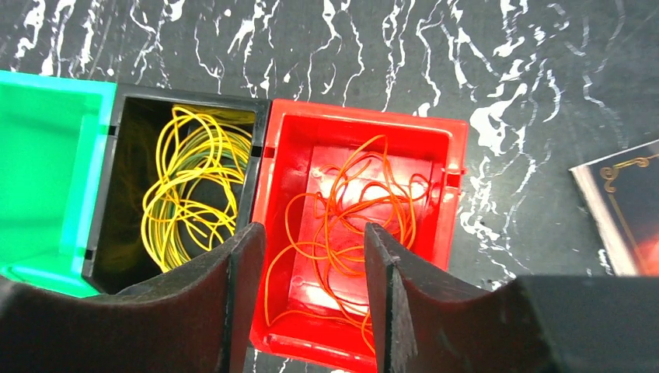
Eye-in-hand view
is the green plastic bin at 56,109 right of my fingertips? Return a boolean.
False
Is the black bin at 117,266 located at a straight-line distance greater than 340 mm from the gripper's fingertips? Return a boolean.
False
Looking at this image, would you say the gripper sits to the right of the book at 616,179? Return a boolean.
False
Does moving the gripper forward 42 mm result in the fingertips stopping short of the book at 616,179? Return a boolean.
True
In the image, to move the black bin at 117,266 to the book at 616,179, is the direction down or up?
up
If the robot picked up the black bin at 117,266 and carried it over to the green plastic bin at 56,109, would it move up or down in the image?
up
